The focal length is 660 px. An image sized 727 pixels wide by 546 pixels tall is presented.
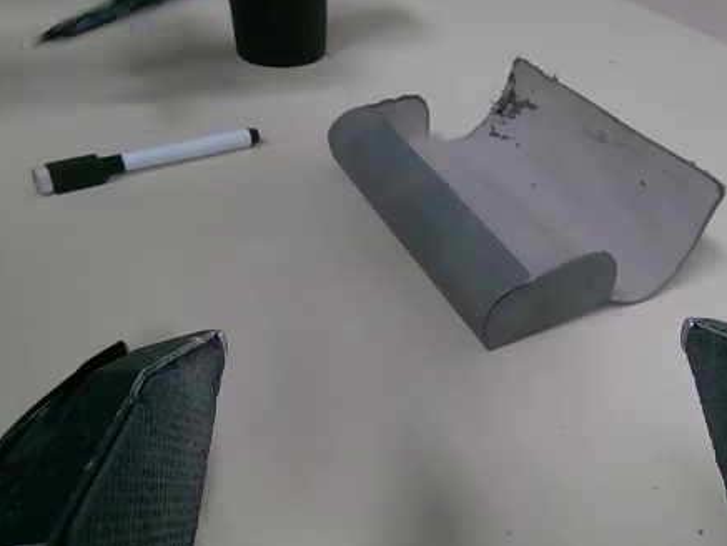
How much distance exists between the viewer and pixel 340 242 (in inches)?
10.74

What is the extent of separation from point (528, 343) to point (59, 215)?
7.90 inches

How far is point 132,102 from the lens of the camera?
366mm

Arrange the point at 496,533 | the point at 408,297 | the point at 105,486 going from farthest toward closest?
the point at 408,297 > the point at 496,533 > the point at 105,486

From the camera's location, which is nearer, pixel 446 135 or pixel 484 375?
pixel 484 375

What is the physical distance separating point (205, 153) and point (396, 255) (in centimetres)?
11.6

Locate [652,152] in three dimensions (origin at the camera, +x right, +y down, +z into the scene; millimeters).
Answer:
(113, -47, 253)

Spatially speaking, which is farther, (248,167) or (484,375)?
(248,167)

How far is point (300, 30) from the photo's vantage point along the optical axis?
0.394m

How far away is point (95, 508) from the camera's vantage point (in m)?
0.060

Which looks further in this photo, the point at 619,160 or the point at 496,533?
the point at 619,160

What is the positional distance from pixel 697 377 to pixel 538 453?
0.099m

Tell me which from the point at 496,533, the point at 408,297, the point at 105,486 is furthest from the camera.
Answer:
the point at 408,297

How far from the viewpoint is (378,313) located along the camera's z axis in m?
0.241

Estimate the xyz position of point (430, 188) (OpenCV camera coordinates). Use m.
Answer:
(0.025, -0.031, 0.243)

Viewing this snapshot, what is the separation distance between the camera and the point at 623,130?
26.2 centimetres

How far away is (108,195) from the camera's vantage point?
29.5cm

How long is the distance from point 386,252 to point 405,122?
6.7 centimetres

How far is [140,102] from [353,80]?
4.71 inches

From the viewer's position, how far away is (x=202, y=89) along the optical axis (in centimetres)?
38.2

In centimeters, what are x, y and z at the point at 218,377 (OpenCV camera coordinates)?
(-2.2, 1.6, 10.2)

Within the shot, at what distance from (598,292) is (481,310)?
0.045m

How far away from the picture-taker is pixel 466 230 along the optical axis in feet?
0.737
